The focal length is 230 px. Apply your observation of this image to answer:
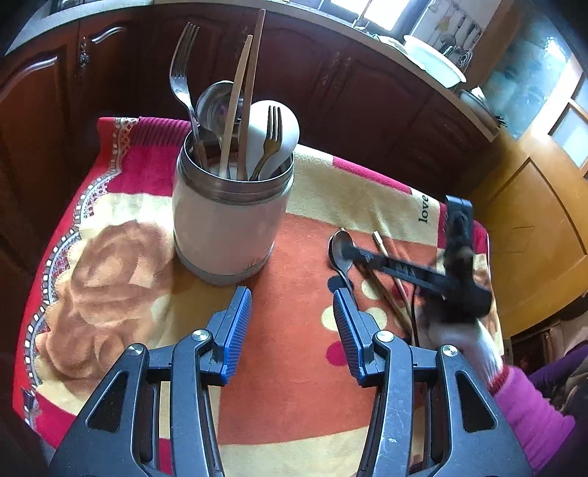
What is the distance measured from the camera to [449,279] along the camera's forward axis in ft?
0.549

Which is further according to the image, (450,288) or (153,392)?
(450,288)

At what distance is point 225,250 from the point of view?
0.572 ft

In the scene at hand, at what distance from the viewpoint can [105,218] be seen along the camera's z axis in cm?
20.5

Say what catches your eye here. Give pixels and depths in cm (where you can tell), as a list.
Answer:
- white basin (434, 62)
- metal spoon (338, 239): 29.0 cm
- pale canister (224, 228): 15.2 cm

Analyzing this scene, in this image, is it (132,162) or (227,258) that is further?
(132,162)

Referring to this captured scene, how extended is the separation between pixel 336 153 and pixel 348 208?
2.674ft

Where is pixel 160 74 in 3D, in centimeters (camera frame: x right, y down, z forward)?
(-55.8, -70.7, 64.7)

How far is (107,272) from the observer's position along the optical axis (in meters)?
0.178

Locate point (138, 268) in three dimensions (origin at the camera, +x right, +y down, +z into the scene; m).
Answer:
(-0.158, 0.029, 0.195)

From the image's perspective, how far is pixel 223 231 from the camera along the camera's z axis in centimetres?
15.5

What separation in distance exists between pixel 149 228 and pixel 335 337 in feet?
0.788

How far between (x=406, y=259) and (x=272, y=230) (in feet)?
0.820

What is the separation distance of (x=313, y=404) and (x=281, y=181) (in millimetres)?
205

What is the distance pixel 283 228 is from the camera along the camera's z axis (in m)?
0.282

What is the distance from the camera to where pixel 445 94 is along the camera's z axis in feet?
2.171

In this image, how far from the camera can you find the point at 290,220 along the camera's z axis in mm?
290

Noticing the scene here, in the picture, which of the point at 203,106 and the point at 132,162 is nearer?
the point at 203,106
